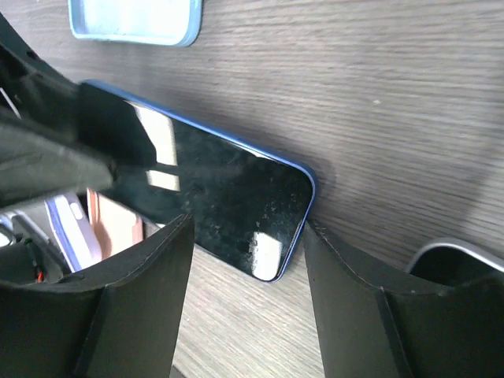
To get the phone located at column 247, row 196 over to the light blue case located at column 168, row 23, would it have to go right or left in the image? Left
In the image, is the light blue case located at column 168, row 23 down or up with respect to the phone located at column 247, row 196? Up
